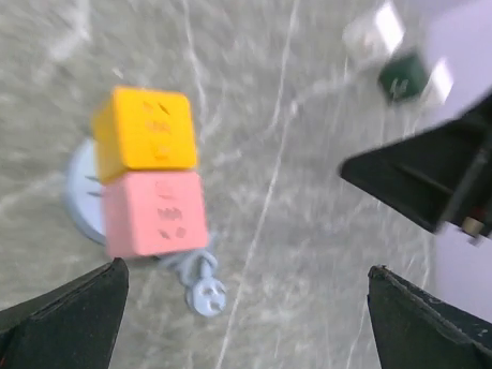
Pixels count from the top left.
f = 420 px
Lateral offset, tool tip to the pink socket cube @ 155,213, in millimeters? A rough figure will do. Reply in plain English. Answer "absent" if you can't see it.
Roughly 72 mm left.
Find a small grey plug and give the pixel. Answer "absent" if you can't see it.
208,297
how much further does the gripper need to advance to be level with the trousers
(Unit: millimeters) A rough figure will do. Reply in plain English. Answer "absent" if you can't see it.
absent
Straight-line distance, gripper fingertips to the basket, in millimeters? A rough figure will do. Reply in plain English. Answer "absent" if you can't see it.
absent
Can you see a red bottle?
nope
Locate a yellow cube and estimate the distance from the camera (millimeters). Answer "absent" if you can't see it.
145,128, 302 mm
